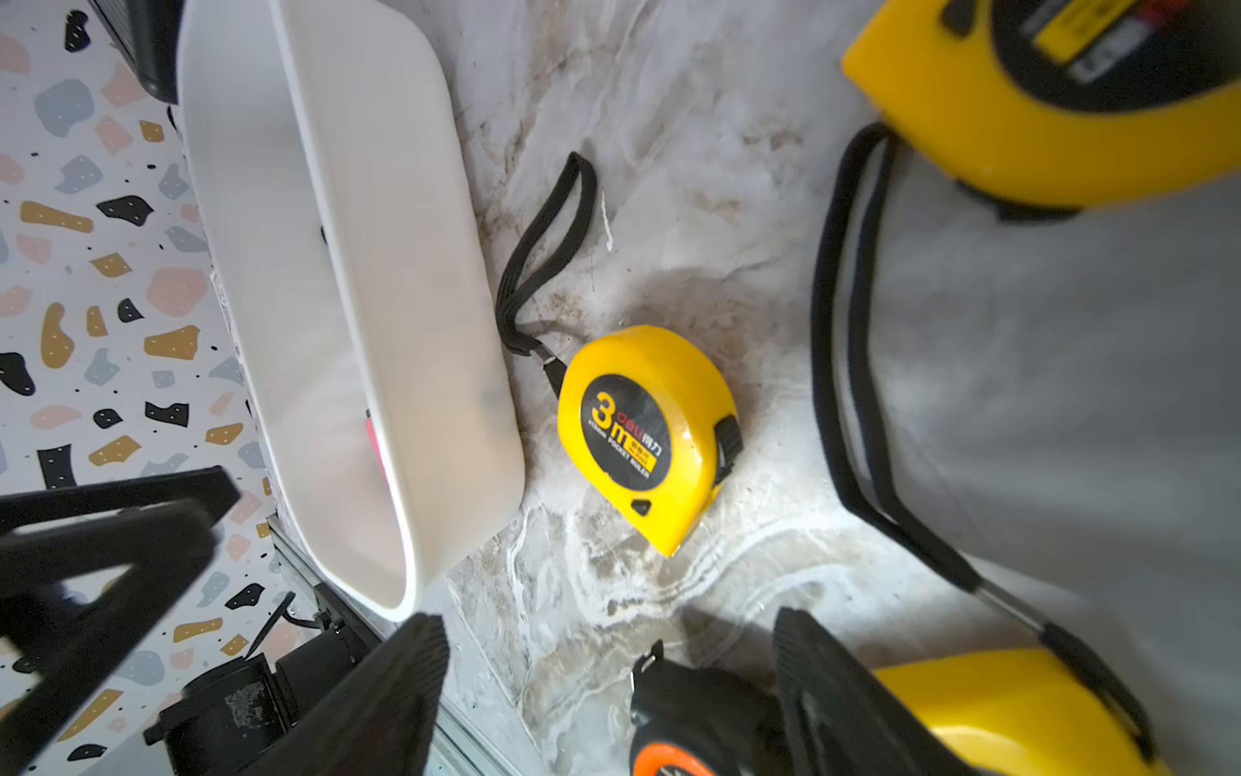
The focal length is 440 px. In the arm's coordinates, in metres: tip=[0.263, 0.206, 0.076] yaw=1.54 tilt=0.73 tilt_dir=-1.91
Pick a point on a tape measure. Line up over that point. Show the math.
Tape measure: at (648, 427)
Spot straight below the gripper: (737, 514)
Error right in the picture ≈ -0.015 m
Error up in the picture ≈ 0.033 m
Picture right, in the arm's axes = (cos(yaw), sin(yaw)) = (cos(1.54), sin(1.54)) = (0.031, 1.000)
Picture up, in the arm's axes = (-sin(yaw), cos(yaw)) = (-1.000, 0.031)
Move = error right × picture right + error up × picture up = -0.015 × (0.031, 1.000) + 0.033 × (-1.000, 0.031) = (-0.033, -0.014) m
Goal = tip + move = (0.263, 0.206) + (-0.033, -0.014) = (0.230, 0.192) m
Length of the move = √((-0.033)² + (-0.014)²) = 0.036 m
Already lined up (within 0.02 m)? 0.036 ≥ 0.02, so no
